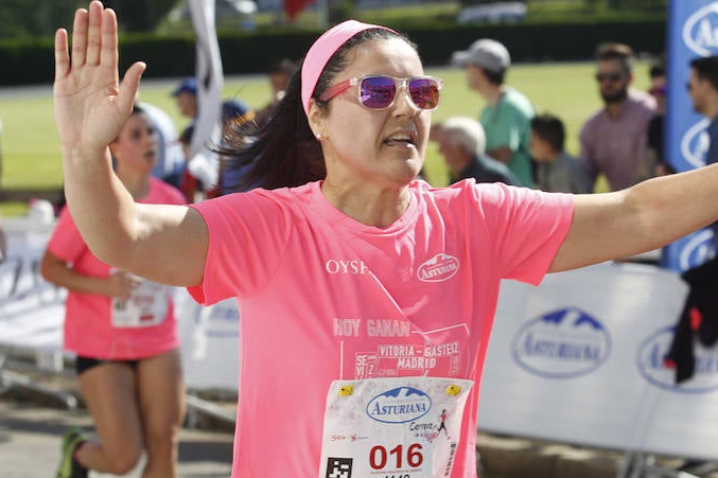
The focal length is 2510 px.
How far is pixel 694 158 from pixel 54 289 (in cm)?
496

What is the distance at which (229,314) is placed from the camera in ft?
50.1

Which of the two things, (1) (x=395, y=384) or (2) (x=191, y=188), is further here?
(2) (x=191, y=188)

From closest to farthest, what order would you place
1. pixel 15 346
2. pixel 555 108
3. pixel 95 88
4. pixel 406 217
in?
pixel 95 88 < pixel 406 217 < pixel 15 346 < pixel 555 108

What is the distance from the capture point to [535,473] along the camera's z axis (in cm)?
1338

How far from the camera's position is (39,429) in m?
15.9

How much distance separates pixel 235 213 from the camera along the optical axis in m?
5.14

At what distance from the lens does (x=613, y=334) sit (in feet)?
42.3

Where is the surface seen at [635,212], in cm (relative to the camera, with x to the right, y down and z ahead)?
(58, -6, 525)

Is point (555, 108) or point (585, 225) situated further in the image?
point (555, 108)

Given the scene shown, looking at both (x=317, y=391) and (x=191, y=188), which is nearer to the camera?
(x=317, y=391)

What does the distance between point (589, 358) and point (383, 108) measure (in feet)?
26.2

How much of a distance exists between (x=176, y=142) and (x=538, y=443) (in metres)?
5.30

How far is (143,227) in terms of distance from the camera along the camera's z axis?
473 cm

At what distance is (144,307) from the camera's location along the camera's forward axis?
10757 millimetres

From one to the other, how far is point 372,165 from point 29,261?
12402 millimetres

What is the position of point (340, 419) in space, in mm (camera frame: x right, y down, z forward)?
(-37, 368, 5121)

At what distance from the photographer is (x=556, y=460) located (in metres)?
13.3

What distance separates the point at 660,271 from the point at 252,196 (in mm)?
7623

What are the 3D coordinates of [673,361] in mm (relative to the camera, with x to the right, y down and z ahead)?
(1548, 605, 12358)

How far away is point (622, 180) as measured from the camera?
17.9 meters

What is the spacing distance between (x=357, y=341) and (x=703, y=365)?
24.4 ft

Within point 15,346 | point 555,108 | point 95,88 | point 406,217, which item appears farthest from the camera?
point 555,108
